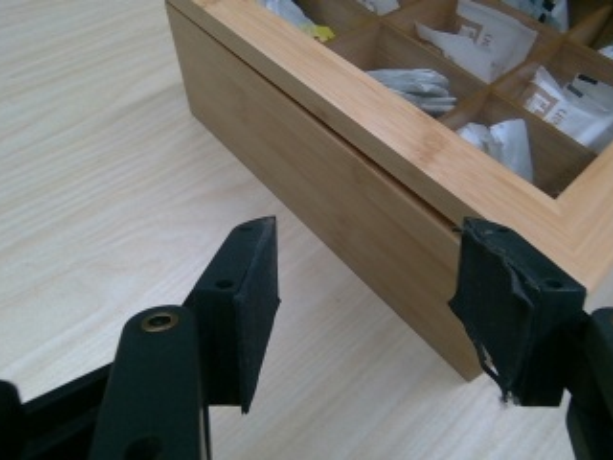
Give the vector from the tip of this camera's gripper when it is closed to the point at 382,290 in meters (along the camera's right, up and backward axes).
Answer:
(0.020, -0.022, -0.089)

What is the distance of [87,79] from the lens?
29.5 centimetres

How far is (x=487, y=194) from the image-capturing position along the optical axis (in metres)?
0.130

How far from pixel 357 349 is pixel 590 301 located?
0.129 m

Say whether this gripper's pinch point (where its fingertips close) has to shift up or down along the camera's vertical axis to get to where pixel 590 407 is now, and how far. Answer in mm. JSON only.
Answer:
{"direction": "down", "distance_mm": 22}

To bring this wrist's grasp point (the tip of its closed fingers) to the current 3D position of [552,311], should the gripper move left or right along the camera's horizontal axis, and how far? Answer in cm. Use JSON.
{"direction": "right", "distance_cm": 2.5}

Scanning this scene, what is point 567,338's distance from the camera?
7.0 centimetres

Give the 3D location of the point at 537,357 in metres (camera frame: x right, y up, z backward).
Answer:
(0.041, -0.023, -0.071)

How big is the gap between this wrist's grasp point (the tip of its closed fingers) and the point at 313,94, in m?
0.079

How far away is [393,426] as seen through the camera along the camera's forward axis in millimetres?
175

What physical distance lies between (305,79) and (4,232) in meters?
0.177

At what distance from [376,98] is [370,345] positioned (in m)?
0.111

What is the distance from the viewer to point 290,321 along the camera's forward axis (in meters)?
0.200

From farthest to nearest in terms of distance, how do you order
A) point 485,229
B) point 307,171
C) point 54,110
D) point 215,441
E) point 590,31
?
point 54,110 > point 590,31 > point 307,171 > point 215,441 > point 485,229

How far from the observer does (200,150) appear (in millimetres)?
260

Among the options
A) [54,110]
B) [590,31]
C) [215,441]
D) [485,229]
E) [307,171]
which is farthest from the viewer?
[54,110]

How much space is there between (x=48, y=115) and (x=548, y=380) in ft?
1.001

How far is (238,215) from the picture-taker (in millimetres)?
234

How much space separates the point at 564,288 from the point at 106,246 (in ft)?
0.696

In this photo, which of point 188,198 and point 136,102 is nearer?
point 188,198

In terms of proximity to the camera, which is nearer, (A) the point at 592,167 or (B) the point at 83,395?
(B) the point at 83,395

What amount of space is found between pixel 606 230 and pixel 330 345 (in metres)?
0.121

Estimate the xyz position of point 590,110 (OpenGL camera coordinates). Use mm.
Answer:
(147, 62, -204)

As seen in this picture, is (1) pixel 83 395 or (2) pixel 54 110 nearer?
(1) pixel 83 395

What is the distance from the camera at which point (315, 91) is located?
16.0 centimetres

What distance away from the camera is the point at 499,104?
0.609 feet

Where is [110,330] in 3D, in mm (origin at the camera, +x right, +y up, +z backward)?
(-90, -46, -196)
